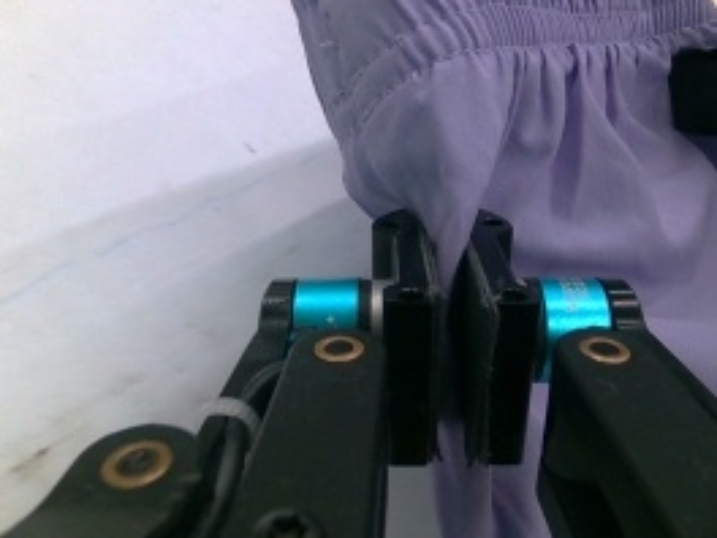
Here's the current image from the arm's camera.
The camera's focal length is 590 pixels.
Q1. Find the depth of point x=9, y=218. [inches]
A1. 6.1

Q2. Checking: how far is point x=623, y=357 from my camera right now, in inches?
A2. 2.8

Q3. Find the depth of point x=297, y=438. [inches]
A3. 2.3

